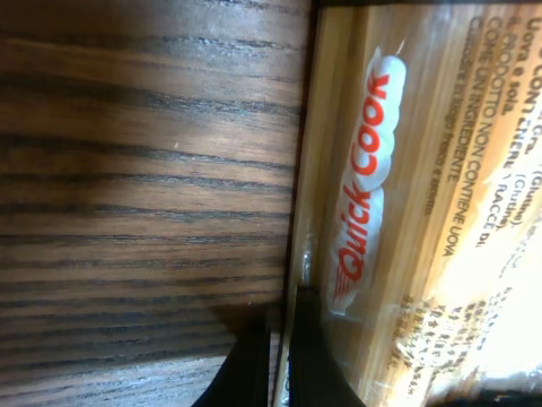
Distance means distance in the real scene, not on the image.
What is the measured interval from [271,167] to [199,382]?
0.196 ft

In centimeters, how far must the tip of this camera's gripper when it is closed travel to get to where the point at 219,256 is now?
2.7

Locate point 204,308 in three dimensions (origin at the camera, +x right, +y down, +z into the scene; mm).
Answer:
(-16, 25, 88)

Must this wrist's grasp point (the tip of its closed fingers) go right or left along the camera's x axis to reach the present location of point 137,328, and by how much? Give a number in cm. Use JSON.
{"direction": "left", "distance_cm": 3.0}

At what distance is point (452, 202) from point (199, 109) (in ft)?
0.166

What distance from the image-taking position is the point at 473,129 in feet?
0.203

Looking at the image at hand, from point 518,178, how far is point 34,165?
0.085 m

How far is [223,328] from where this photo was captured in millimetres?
92

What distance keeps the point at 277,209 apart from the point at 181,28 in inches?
1.67

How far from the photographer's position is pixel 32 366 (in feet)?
0.251

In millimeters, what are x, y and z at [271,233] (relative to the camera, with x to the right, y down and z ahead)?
(0, 7, 87)

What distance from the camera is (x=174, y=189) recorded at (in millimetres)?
74

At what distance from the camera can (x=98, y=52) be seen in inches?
2.38

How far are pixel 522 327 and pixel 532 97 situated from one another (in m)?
0.058

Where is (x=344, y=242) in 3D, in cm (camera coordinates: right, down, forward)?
(1.6, 0.9, 8.2)

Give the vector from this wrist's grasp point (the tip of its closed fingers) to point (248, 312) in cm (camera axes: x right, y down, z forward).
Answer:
(-0.5, -0.6, -0.2)

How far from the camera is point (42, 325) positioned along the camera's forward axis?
0.242 ft

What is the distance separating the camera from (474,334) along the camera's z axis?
8.3cm

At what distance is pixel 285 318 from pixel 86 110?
0.068 metres

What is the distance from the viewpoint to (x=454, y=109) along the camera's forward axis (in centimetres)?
6.2

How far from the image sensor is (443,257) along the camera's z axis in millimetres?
72

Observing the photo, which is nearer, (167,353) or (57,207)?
(57,207)
